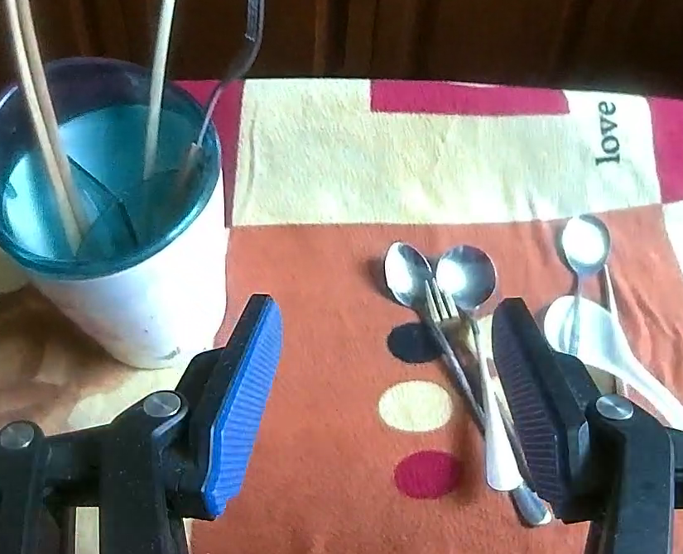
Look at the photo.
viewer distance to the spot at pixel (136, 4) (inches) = 26
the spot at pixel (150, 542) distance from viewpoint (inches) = 2
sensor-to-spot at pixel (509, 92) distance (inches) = 14
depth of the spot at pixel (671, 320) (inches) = 12
